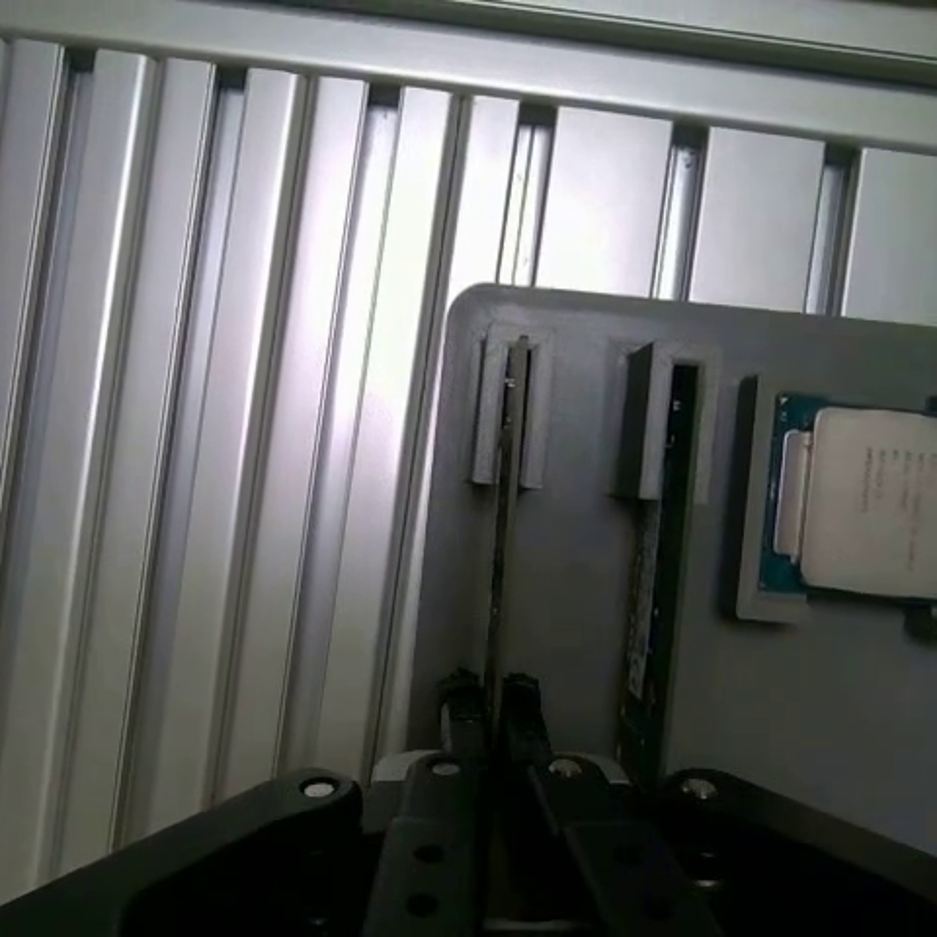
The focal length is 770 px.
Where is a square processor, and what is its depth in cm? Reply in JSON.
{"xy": [883, 504], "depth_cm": 17.3}
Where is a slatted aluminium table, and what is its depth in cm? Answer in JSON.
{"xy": [96, 488], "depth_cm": 19.8}
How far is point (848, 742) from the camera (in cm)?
18.7
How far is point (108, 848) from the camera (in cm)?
19.5
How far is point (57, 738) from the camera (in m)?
0.20
